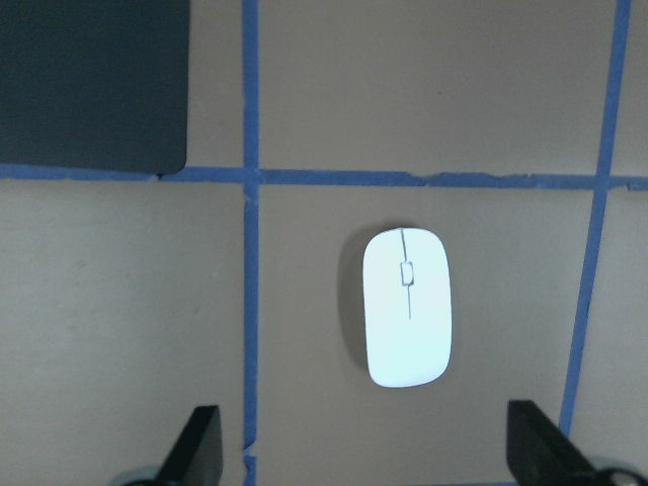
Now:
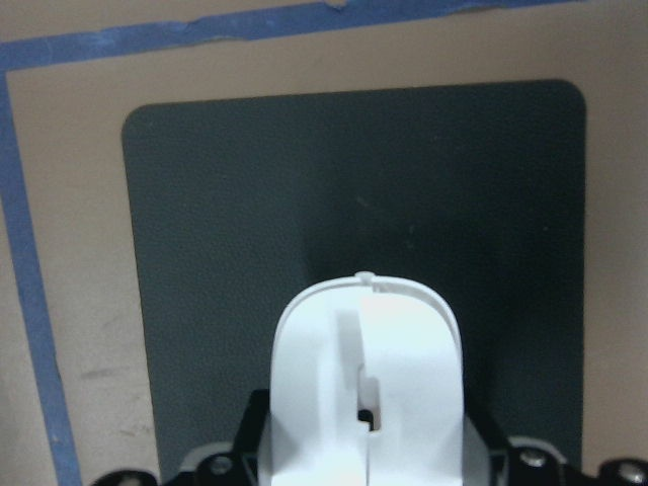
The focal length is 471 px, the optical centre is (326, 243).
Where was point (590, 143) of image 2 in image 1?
out of view
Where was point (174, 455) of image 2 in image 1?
out of view
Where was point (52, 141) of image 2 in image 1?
out of view
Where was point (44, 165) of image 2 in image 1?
out of view
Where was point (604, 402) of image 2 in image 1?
[204, 31]
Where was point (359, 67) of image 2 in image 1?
out of view
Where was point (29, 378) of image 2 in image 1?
out of view
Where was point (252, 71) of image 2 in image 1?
out of view
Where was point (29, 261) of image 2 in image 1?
out of view
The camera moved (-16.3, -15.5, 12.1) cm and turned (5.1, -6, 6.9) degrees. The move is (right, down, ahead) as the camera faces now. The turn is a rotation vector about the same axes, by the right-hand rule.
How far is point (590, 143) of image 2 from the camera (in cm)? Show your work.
In image 1: out of view, so can't triangulate
Estimated depth ≈ 16.8 cm
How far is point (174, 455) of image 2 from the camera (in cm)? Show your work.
In image 1: out of view, so can't triangulate
Estimated depth ≈ 18.4 cm
